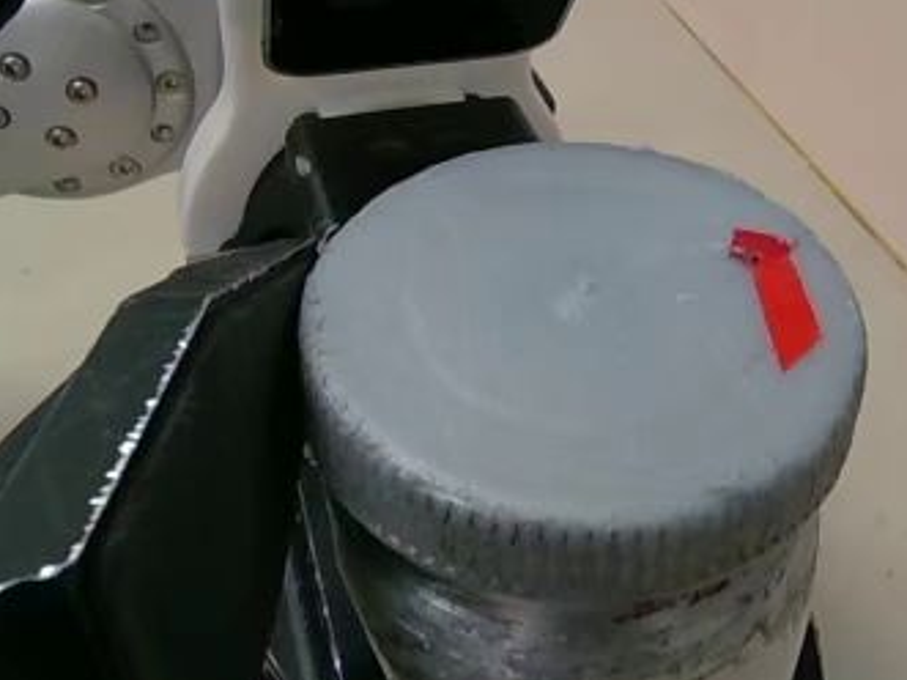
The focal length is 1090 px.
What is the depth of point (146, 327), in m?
0.073
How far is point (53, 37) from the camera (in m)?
0.200
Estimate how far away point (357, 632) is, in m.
0.105
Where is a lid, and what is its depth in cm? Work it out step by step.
Pixel: (576, 338)
Edge pixels: (305, 368), (864, 368)
Apparent span = 864 - 305 = 559 px
Physical span ≈ 4.3 cm
Depth = focal length × physical span / apparent span = 1090 × 4.3 / 559 = 8.4 cm
